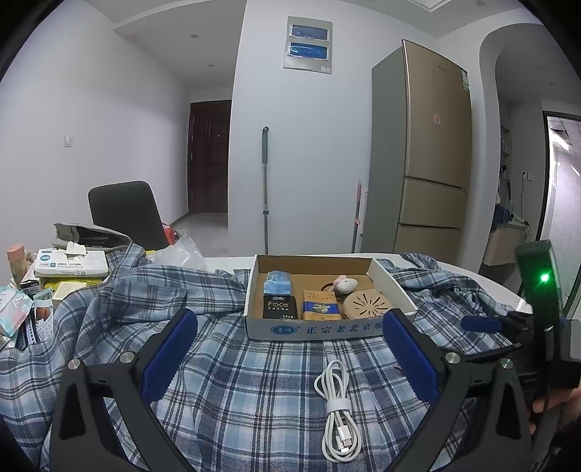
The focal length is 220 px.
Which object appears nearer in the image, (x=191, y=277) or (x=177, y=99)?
(x=191, y=277)

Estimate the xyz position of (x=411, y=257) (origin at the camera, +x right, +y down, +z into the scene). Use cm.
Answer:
(33.5, 3.5, 55.2)

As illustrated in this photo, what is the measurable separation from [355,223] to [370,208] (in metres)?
0.33

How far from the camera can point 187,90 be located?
2997mm

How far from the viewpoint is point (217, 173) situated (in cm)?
379.4

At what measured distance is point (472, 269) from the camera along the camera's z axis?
52.57 inches

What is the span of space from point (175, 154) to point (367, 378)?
387.0 centimetres

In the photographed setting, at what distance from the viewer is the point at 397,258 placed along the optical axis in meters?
0.58

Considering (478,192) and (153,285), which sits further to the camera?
(478,192)

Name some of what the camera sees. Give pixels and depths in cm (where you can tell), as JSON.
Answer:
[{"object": "coiled white cable", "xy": [338, 414]}, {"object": "shallow cardboard box", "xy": [319, 328], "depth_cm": 26.3}, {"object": "blue plaid shirt", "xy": [236, 391], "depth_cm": 19.2}, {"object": "chair", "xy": [123, 211], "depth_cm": 74.0}]

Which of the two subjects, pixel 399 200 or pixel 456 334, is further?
pixel 399 200

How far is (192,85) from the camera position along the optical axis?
2.99 m

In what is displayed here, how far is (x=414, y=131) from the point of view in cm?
89.0

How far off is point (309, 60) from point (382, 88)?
0.53 m

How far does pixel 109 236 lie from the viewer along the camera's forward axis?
405 mm

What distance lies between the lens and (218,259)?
0.52 m

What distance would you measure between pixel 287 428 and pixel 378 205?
1369 mm

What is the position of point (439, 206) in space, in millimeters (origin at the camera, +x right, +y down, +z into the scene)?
(832, -216, 1034)
